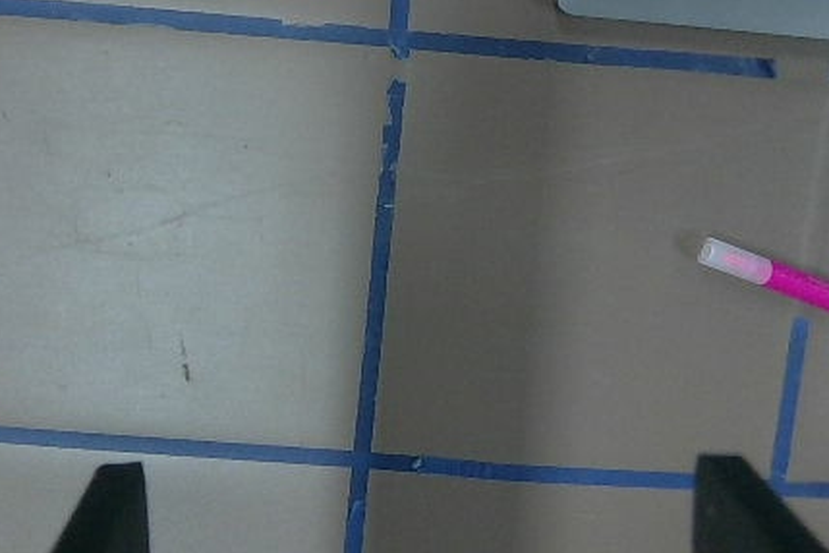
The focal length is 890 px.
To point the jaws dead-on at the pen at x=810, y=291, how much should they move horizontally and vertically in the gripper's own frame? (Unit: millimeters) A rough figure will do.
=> right: 244 / down: 52
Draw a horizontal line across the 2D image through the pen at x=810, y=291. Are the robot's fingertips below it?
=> yes
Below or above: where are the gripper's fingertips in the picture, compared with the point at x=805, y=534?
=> above
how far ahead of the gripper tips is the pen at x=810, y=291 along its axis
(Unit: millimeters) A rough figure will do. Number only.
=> 327
